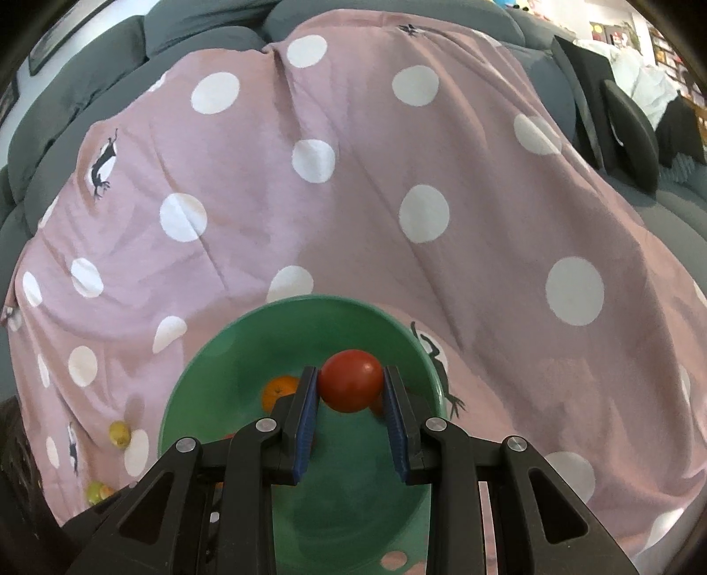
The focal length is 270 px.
(1) Which is at less depth: point <363, 474> or point <509, 358>?
Solution: Point <363, 474>.
(2) Point <218, 404> or point <180, 421>: which one is farther away from the camera?
Solution: Point <218, 404>.
(3) What's the camera depth reading for point <161, 383>?
Solution: Approx. 285 millimetres.
(4) What distance separates point <355, 231> from point <180, 421>?
Solution: Approx. 294 millimetres.
(5) Is point <208, 491> nearer to the camera than point <355, 231>, or the other way round?
Solution: Point <208, 491>.
